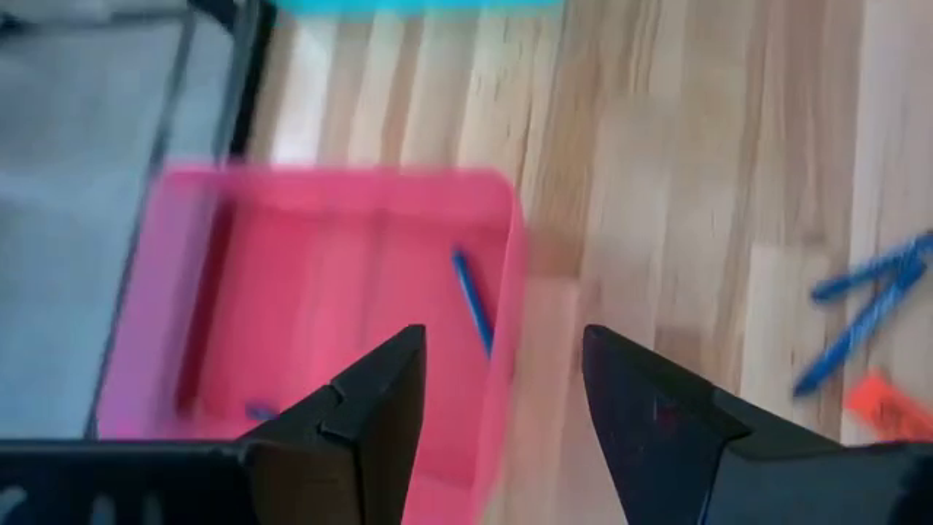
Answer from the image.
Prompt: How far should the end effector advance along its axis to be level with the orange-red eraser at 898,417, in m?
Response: 0.083

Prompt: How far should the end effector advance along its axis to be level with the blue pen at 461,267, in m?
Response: 0.185

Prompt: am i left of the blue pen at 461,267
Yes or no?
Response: No.

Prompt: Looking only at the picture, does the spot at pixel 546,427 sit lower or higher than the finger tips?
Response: Lower.

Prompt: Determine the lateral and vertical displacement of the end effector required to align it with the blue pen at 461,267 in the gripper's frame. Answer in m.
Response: left by 0.016, down by 0.047

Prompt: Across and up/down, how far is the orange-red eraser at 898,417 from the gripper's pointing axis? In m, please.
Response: right by 0.187, down by 0.083

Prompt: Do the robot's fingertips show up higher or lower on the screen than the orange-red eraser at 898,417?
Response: Higher.

